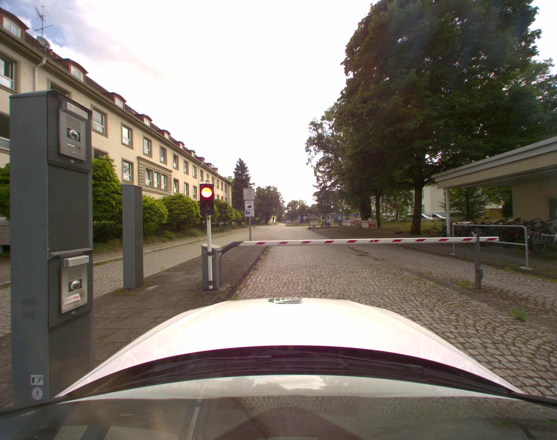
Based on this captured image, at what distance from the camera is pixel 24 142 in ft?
4.28

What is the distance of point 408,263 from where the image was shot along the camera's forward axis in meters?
7.49

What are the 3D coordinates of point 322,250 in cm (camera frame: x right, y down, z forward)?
(218, 169, 1139)

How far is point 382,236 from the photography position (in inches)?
649

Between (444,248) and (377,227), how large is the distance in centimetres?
1622

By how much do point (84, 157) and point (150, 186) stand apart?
2647 centimetres

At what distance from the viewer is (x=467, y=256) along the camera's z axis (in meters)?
7.44

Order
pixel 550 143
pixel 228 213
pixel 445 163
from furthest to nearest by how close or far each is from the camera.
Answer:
1. pixel 228 213
2. pixel 445 163
3. pixel 550 143

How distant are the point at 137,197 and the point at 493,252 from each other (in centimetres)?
1996

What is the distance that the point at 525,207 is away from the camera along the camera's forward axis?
1117 cm

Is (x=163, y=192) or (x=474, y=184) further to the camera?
(x=163, y=192)

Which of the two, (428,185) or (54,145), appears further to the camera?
(428,185)

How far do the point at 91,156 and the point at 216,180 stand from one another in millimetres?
47913

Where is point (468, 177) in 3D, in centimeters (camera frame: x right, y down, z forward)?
(891, -194, 998)

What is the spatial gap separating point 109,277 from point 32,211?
21.4ft

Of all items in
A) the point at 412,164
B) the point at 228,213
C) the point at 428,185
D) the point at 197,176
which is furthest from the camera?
the point at 197,176

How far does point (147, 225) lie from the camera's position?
1860cm

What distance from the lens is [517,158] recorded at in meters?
7.76

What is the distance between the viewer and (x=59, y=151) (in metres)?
1.34

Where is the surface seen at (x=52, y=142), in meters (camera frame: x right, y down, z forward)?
(-1.43, -0.47, 1.30)

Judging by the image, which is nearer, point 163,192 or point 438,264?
point 438,264

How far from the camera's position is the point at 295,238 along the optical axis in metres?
18.7

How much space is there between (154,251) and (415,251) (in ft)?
49.3
